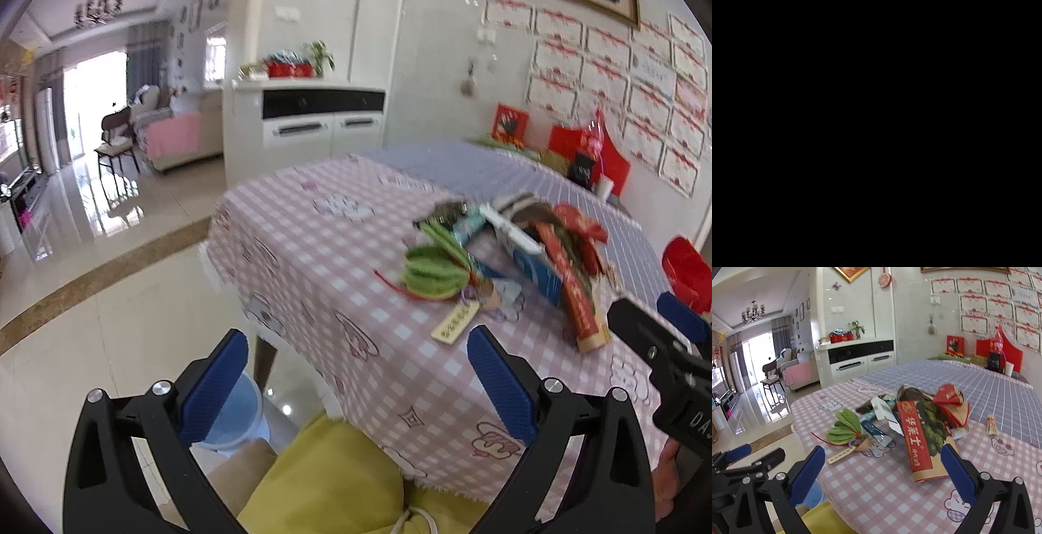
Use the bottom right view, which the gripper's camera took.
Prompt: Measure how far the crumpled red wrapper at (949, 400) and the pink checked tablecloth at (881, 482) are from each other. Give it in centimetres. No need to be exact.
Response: about 19 centimetres

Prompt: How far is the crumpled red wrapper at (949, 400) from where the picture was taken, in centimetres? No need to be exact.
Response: about 24 centimetres

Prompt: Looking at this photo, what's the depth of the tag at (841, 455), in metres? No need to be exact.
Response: about 0.24 metres

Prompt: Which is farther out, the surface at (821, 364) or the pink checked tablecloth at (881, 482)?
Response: the surface at (821, 364)

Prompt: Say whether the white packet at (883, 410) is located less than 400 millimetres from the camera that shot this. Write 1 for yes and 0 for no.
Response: 1

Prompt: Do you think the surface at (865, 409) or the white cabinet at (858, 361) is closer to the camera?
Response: the surface at (865, 409)

